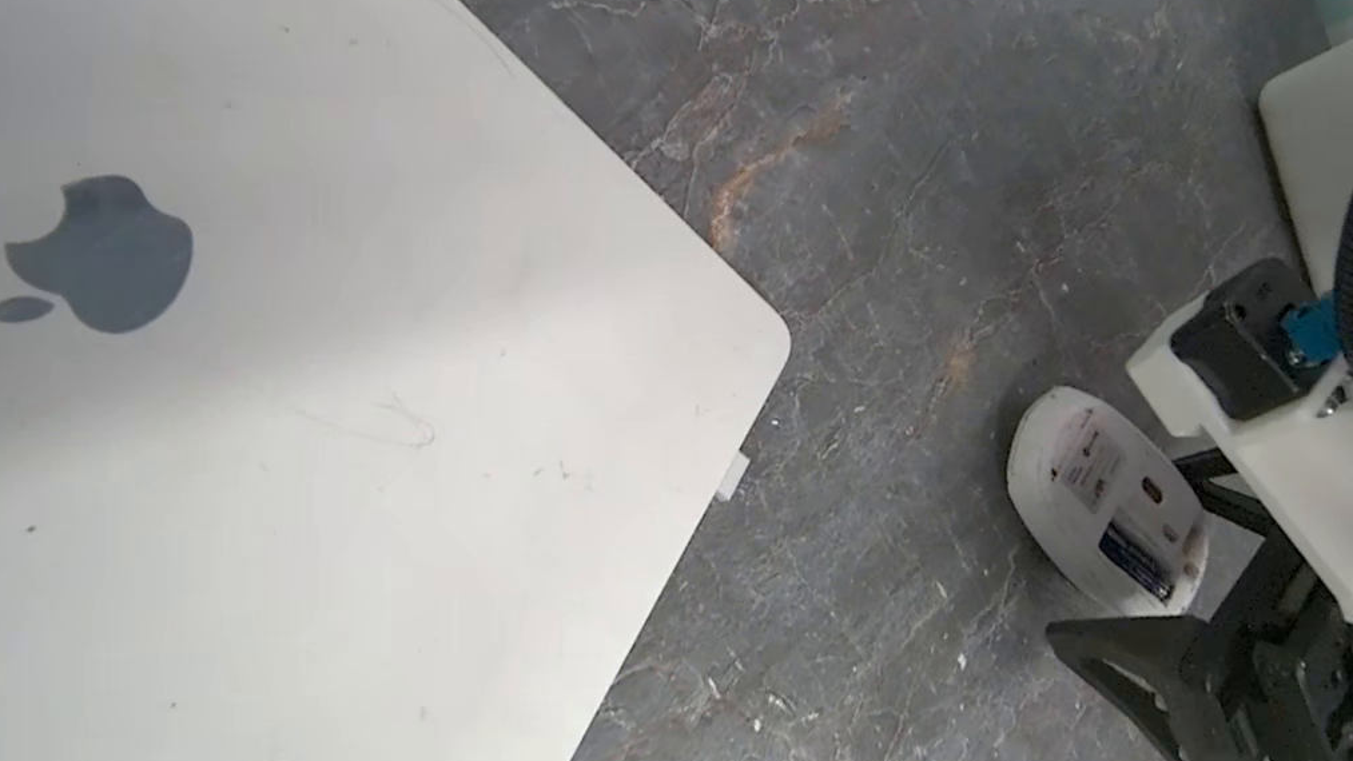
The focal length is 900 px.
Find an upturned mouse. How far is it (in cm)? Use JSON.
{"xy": [1101, 498], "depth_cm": 34.7}
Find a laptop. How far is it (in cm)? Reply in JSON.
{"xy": [7, 98], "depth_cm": 19.6}
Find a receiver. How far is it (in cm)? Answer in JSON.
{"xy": [736, 474], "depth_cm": 28.4}
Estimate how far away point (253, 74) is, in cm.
22.6
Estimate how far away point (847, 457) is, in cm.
31.1
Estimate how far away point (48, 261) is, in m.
0.194
